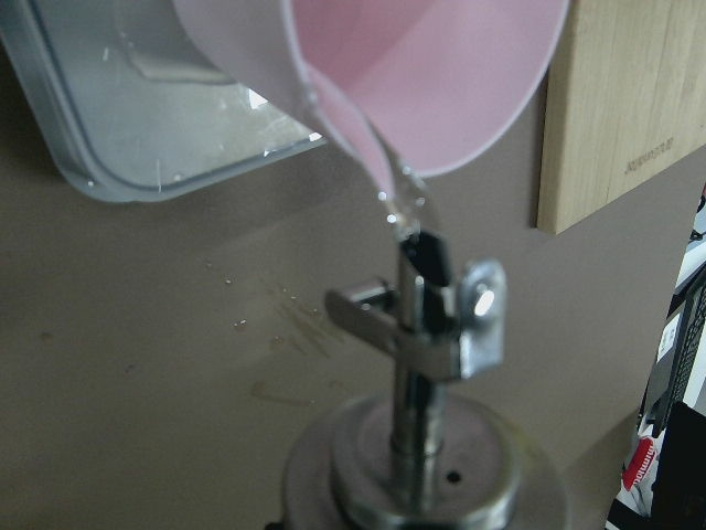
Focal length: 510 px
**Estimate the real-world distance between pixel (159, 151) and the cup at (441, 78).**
about 9.0 cm

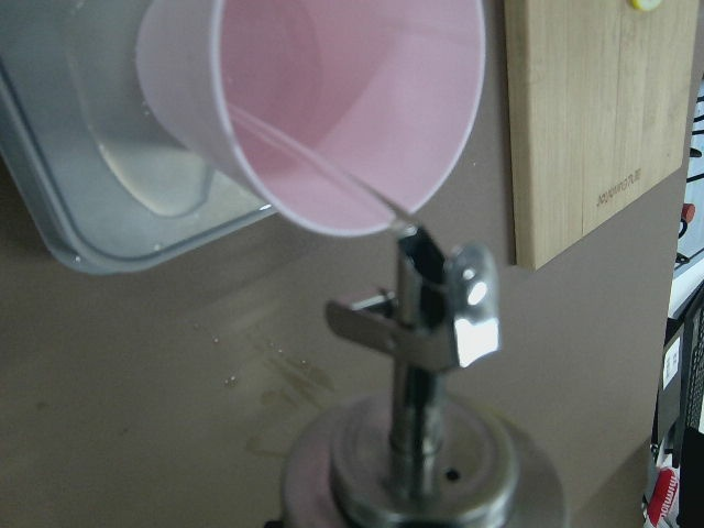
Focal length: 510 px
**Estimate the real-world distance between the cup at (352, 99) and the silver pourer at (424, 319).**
about 8.1 cm

